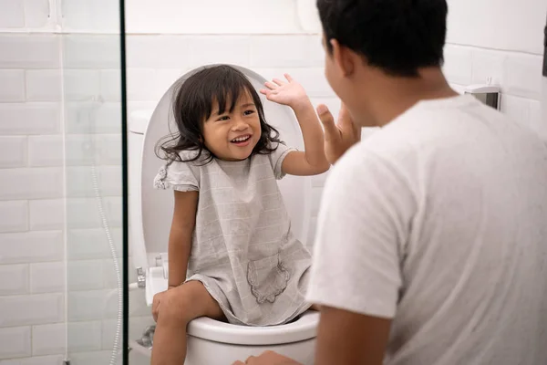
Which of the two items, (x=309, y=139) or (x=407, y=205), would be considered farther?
(x=309, y=139)

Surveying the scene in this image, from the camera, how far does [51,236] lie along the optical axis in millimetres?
2107

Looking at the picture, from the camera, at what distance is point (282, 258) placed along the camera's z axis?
1754mm

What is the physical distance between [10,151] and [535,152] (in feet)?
5.09

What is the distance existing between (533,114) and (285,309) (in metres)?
0.69

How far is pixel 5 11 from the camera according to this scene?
195 centimetres

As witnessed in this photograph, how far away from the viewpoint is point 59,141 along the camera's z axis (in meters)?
2.06

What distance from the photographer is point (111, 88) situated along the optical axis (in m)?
0.94

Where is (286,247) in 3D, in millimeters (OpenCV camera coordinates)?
(32, 158, 1757)

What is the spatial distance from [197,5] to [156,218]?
68cm

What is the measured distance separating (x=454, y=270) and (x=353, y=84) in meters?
0.27

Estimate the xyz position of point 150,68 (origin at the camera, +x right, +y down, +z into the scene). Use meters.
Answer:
(-0.35, -0.33, 2.09)

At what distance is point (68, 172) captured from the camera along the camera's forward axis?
1.64 meters

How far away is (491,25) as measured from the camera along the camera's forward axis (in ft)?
5.58

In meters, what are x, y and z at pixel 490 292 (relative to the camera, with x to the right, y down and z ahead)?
(0.26, 0.13, 0.86)

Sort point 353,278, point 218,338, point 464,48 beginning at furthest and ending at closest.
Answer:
point 464,48 → point 218,338 → point 353,278

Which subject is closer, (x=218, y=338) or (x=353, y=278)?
(x=353, y=278)

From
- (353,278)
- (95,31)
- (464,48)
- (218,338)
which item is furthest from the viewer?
(464,48)

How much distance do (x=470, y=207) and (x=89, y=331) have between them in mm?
778

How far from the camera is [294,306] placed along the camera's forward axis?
166 centimetres

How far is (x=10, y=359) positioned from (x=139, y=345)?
1.61ft

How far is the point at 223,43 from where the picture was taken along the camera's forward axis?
215 cm

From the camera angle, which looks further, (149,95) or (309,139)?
(149,95)
